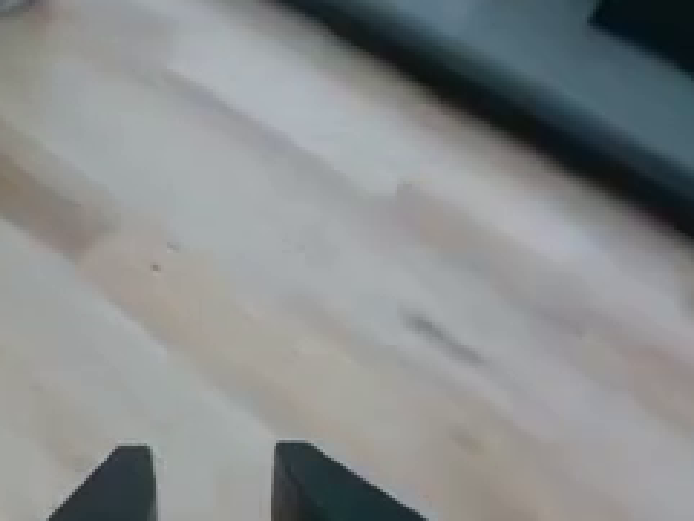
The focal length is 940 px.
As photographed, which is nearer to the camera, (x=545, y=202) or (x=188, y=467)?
(x=188, y=467)

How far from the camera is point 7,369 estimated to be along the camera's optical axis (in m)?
0.277

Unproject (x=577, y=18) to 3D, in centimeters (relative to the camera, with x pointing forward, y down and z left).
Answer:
(289.3, -67.6, -61.8)

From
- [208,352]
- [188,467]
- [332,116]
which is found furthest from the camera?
[332,116]

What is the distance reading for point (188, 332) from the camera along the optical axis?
12.44 inches

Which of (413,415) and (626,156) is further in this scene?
(626,156)

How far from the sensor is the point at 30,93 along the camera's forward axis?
38.6 cm

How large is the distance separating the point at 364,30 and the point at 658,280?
18.5 cm

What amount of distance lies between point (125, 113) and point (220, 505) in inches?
7.67

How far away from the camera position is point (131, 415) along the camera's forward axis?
11.09 inches

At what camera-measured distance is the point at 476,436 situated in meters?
0.327

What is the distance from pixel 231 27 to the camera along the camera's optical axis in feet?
1.575

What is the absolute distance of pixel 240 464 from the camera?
0.929ft

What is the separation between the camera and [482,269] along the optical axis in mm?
397

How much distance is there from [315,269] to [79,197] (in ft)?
0.308

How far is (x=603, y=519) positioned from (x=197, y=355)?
0.139 metres

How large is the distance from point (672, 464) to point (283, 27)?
280mm

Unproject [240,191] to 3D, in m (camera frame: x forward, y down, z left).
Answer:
(0.382, -0.028, 0.044)

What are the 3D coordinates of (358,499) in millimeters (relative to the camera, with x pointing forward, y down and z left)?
(90, 23, -1)

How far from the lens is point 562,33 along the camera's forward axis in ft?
9.126

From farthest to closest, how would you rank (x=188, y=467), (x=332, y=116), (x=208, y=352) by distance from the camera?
(x=332, y=116), (x=208, y=352), (x=188, y=467)

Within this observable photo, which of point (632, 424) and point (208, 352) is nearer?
point (208, 352)

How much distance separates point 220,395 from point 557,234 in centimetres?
19.0
